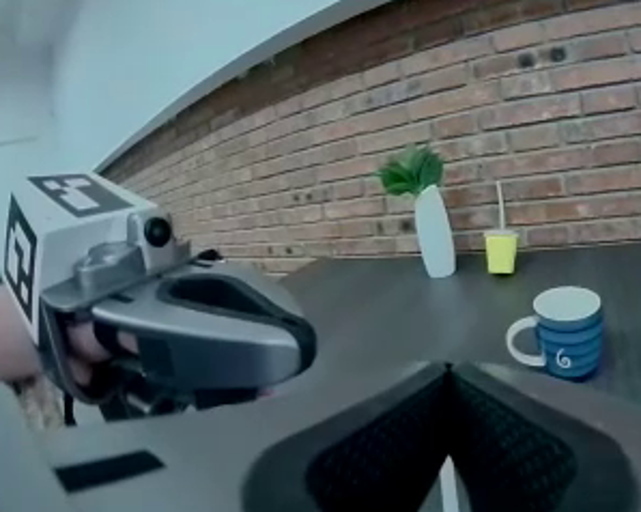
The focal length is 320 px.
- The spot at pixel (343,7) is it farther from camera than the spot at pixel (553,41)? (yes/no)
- yes
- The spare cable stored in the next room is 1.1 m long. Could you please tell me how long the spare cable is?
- It is 1.1 m long.
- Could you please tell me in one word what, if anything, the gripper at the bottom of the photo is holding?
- Nothing
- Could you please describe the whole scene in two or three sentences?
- A dark tabletop stands in front of a brick wall, with a white vase of green leaves, a small yellow cup with a straw, and a blue and white mug on it. On the left, a hand is holding a grey gripper device with black-and-white markers and a small camera. Part of another gripper fills the bottom of the view.
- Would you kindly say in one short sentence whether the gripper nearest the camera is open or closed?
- The gripper looks closed, with its tips together.
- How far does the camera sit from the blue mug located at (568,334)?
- 259mm
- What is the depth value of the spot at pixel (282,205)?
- 1194mm
